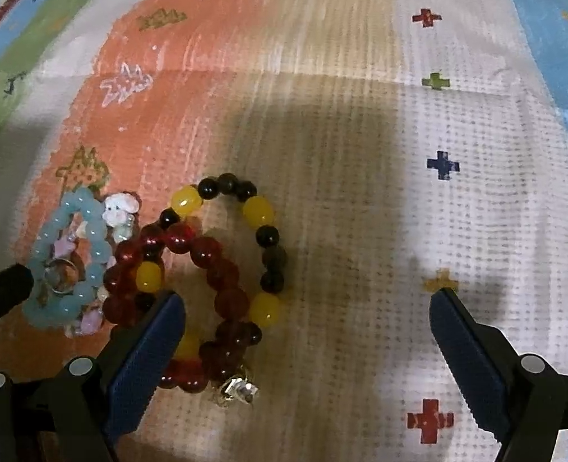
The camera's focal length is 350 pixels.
pixel (176, 53) observed depth (centimetres) = 19.6
sensor-to-pixel (308, 331) distance (centimetres) = 13.4
which farther pixel (213, 216) vs pixel (166, 98) = pixel (166, 98)
pixel (399, 108) behind pixel (486, 283) (depth) (centimetres) = 3.3
depth reading for pixel (29, 184) (centimetres) = 17.5
